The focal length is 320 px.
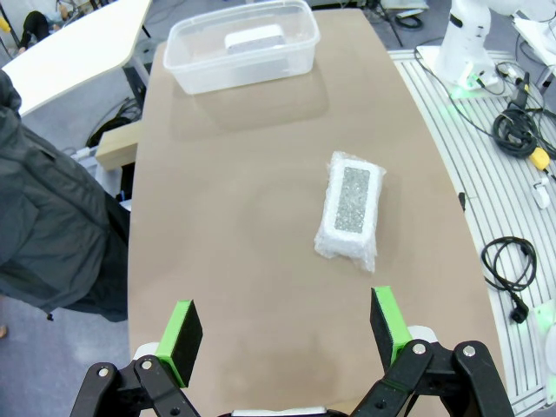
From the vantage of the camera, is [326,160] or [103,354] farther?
[103,354]

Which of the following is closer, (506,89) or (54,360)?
(506,89)

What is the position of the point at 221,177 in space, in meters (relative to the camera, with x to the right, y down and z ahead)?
(-0.108, -0.065, 0.566)

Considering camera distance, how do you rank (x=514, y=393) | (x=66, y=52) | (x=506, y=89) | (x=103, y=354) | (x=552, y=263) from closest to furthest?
1. (x=514, y=393)
2. (x=552, y=263)
3. (x=506, y=89)
4. (x=66, y=52)
5. (x=103, y=354)

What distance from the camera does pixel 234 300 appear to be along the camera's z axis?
473 millimetres

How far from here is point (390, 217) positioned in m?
0.502

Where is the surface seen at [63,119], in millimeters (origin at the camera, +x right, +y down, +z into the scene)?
(-1776, -770, 2074)

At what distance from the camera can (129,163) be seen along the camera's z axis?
1.625 metres

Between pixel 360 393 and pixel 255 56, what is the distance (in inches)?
24.29

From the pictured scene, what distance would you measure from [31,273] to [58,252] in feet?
0.242

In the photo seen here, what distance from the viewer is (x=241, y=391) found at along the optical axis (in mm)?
413

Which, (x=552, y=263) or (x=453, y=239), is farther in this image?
(x=552, y=263)

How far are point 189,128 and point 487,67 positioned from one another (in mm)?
824

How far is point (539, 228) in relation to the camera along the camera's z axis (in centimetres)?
58.8

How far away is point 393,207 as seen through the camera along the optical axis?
509 millimetres

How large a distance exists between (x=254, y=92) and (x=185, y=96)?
6.47 inches

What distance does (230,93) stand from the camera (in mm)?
654

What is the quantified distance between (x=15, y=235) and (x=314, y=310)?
0.517 m

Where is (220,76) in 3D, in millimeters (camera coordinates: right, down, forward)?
(-128, -289, 617)

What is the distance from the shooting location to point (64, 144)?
194.9cm

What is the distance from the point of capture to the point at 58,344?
1332 mm

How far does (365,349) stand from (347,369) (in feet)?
0.127

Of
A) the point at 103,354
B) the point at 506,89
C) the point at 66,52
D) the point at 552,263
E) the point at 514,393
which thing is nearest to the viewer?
the point at 514,393
